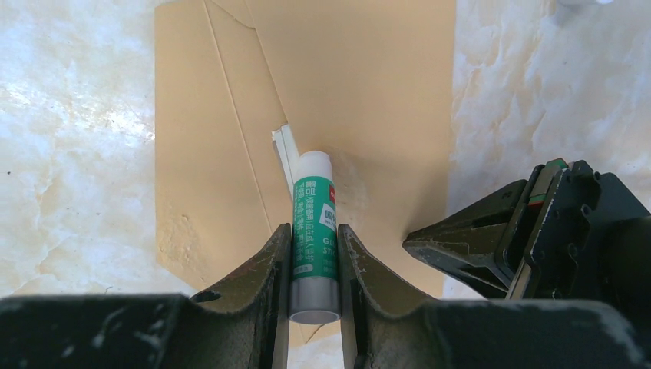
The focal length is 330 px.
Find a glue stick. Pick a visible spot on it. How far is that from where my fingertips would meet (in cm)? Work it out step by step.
Where the fingertips would meet: at (316, 232), depth: about 14.9 cm
Glue stick: at (315, 273), depth: about 11.7 cm
Forward = object depth - fingertip depth = 11.7 - 14.9 = -3.2 cm
Right of the fingertips: about 0.0 cm
Down from the fingertips: about 1.0 cm
Distance = sqrt(forward^2 + right^2 + down^2) = sqrt((-3.2)^2 + 0.0^2 + 1.0^2) = 3.4 cm
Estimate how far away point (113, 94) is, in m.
0.14
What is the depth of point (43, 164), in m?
0.14
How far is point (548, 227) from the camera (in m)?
0.13
